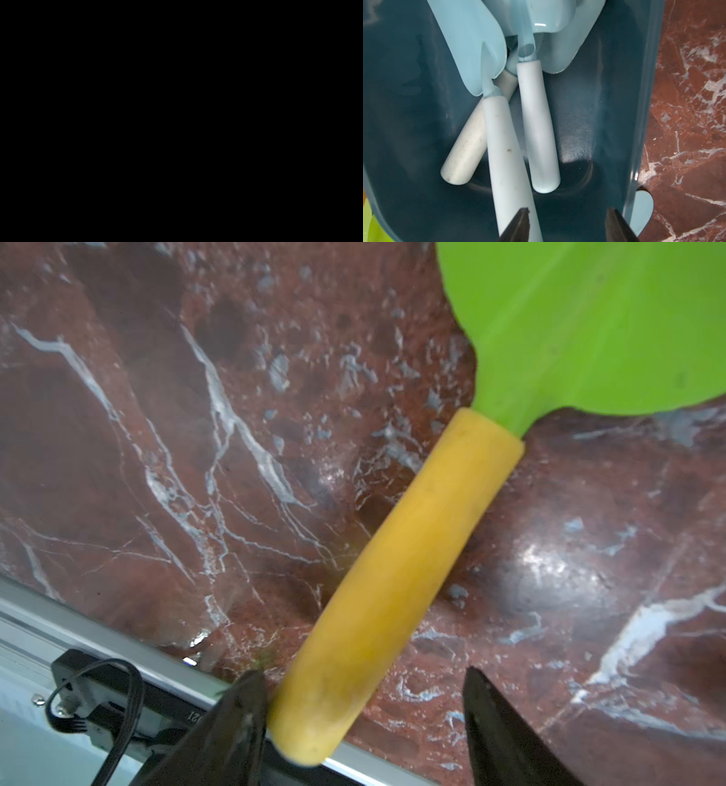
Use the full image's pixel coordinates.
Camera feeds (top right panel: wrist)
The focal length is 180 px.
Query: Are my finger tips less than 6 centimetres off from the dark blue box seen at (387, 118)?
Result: No
